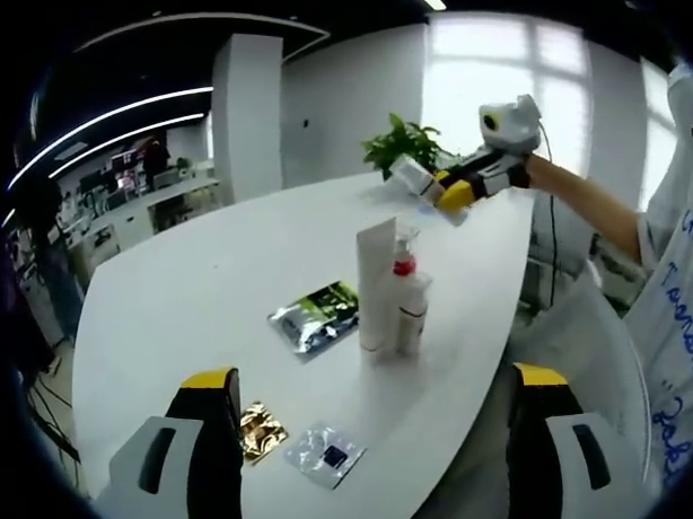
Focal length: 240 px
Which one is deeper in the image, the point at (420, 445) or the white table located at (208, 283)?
The white table located at (208, 283)
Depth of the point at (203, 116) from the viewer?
4.10 m
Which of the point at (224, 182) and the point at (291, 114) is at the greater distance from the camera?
The point at (291, 114)
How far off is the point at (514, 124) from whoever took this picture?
0.20 m
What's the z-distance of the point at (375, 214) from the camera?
0.82 m
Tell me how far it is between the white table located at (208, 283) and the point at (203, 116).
5.84 m
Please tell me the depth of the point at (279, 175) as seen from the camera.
2.83 m
